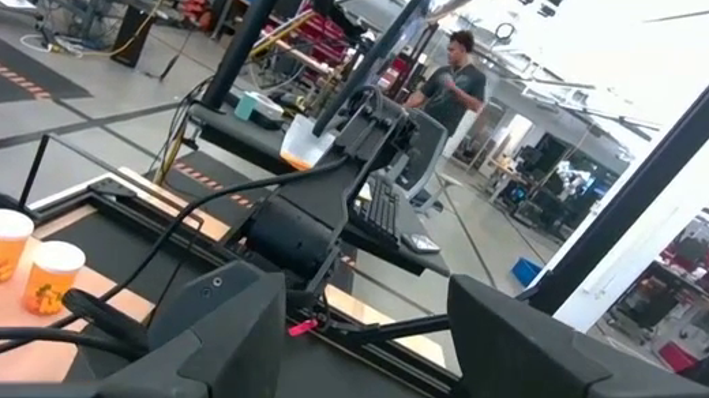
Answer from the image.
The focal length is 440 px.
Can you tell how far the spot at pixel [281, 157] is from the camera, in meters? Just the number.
0.984
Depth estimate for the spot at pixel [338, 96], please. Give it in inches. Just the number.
37.6
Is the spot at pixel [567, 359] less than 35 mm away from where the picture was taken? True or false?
false
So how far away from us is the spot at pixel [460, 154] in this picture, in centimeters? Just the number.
551.9
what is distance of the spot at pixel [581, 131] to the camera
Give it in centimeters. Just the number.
512.6
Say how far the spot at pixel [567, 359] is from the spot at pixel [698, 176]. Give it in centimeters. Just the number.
433.3
